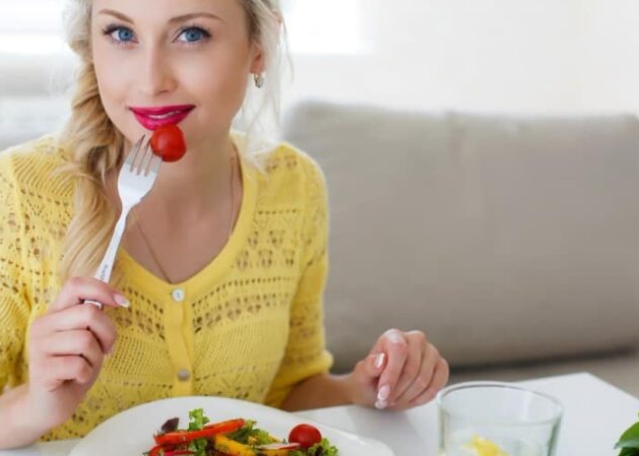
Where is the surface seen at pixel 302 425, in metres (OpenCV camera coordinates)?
(-0.02, 0.20, 1.12)

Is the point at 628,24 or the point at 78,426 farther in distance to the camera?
the point at 628,24

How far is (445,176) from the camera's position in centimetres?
234

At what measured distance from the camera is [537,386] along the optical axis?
142 cm

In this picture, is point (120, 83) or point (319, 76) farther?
point (319, 76)

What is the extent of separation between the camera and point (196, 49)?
4.17 ft

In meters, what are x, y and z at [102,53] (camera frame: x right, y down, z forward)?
(-0.25, -0.20, 1.26)

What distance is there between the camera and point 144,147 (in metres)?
1.21

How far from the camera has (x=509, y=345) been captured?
2.39 meters

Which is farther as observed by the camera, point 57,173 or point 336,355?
point 336,355

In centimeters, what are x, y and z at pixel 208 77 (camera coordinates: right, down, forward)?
(-13, -18, 128)

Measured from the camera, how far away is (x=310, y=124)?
2.29 metres

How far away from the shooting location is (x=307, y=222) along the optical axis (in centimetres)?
159

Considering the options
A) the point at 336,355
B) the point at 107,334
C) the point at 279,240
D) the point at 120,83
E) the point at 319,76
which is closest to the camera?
the point at 107,334

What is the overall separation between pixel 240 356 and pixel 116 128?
1.13ft

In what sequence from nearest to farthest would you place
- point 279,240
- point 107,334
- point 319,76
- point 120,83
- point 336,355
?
point 107,334 < point 120,83 < point 279,240 < point 336,355 < point 319,76

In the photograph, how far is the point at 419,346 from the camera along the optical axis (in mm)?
1300

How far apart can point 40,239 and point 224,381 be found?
314mm

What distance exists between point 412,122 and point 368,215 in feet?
0.82

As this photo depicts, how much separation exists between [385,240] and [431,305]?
6.7 inches

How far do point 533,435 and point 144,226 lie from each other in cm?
72

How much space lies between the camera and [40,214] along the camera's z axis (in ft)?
4.36

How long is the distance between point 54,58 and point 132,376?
7.82ft
